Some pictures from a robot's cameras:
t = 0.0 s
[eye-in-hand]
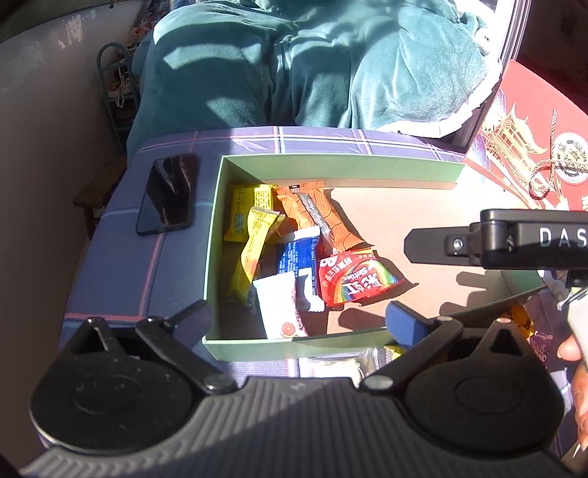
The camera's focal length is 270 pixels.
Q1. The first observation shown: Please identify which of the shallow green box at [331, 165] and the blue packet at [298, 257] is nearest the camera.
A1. The blue packet.

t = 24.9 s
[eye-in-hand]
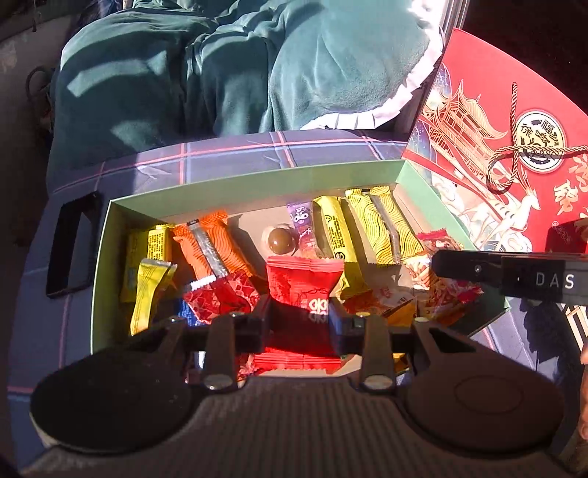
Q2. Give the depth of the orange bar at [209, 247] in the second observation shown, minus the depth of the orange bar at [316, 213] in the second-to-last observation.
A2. -53 mm.

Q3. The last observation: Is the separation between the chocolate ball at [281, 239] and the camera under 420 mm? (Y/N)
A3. Y.

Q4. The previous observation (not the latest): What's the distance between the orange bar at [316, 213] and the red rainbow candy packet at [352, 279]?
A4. Roughly 94 mm.

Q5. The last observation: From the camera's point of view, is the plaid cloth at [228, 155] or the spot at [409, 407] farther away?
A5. The plaid cloth at [228, 155].

